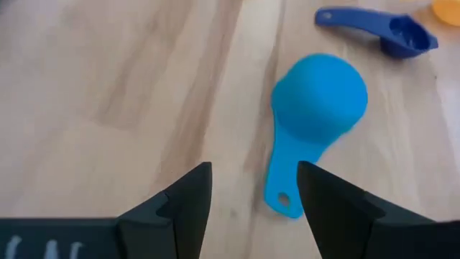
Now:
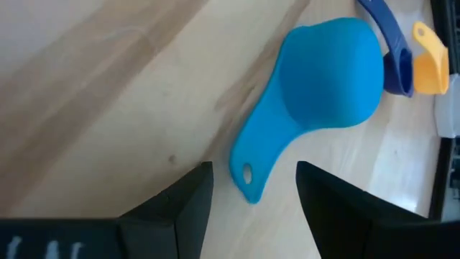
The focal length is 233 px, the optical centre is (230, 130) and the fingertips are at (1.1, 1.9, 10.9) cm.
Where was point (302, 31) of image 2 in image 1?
[279, 86]
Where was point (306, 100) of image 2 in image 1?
[306, 129]
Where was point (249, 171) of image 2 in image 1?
[285, 197]
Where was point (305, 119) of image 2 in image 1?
[318, 140]
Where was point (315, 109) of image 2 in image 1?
[317, 131]
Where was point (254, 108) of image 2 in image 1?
[273, 155]
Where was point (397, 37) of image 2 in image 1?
[376, 20]
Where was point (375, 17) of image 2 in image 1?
[346, 24]
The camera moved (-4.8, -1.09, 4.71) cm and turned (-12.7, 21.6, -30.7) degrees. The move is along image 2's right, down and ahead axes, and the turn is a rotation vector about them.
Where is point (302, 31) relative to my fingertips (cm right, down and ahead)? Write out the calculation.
Match in image 1: (279, 86)
Lens distortion: small
With the camera's turn undone = (279, 86) rotated by (12.7, -21.6, 30.7) degrees = (225, 43)
Parallax in x = 225 - 302 = -77 px
Pixels from centre = 225 - 230 = -5 px
Depth = (focal length * move right - pixels from centre * move ahead) / parallax = (233 * (-4.8) - (-5) * 4.71) / (-77) = (-1118.4 - (-23.55)) / (-77) = -1094.85 / (-77) = 14.2 cm
Right of the camera = (x - centre x) * depth / focal length = (302 - 230) * 14.2 / 233 = 4.4 cm
Down from the camera = (y - centre y) * depth / focal length = (31 - 130) * 14.2 / 233 = -6.0 cm
Offset = (right, down, depth) - fingertips = (4.4, -6.0, 14.2) - (1.1, 1.9, 10.9) = (3.3, -7.9, 3.3) cm
Between the fingers? no
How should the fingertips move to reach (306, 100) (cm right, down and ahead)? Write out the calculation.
Match in image 1: (306, 129)
Lens distortion: small
With the camera's turn undone = (306, 129) rotated by (12.7, -21.6, 30.7) degrees = (223, 95)
Parallax in x = 223 - 306 = -83 px
Pixels from centre = 223 - 230 = -7 px
Depth = (focal length * move right - pixels from centre * move ahead) / parallax = (233 * (-4.8) - (-7) * 4.71) / (-83) = (-1118.4 - (-32.97)) / (-83) = -1085.43 / (-83) = 13.1 cm
Right of the camera = (x - centre x) * depth / focal length = (306 - 230) * 13.1 / 233 = 4.3 cm
Down from the camera = (y - centre y) * depth / focal length = (100 - 130) * 13.1 / 233 = -1.7 cm
Offset = (right, down, depth) - fingertips = (4.3, -1.7, 13.1) - (1.1, 1.9, 10.9) = (3.2, -3.6, 2.2) cm
Between the fingers? no
